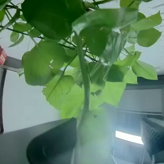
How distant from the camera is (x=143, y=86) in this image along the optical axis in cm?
164.3

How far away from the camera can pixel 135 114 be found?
5.863 feet

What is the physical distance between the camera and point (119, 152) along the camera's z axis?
1.91 meters

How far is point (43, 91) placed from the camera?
1.243ft

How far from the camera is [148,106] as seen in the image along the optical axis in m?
1.33

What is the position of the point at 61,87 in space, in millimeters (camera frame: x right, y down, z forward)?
(-84, 24, 349)

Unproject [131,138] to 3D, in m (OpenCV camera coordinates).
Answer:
(1.095, 1.433, 1.483)

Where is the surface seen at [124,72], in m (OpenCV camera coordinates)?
(0.125, -0.028, 0.219)

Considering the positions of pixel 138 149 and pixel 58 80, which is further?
pixel 138 149

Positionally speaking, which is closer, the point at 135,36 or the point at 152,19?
the point at 152,19

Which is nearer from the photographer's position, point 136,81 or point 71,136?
point 71,136

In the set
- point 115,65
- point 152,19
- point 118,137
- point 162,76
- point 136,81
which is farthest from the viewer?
point 118,137

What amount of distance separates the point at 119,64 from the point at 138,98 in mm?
1795

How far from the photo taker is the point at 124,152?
5.870ft

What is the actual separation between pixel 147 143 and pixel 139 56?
18.03 inches

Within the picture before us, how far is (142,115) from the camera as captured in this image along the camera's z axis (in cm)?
163.0

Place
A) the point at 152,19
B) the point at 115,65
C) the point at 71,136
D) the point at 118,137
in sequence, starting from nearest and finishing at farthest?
1. the point at 71,136
2. the point at 152,19
3. the point at 115,65
4. the point at 118,137

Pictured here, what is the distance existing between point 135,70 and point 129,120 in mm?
2174

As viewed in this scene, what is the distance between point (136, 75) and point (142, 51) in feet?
2.28

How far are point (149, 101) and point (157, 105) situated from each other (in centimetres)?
18.7

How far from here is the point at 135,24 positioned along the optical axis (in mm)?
157

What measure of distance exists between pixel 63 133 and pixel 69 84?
0.899 feet

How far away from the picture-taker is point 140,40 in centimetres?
28.3
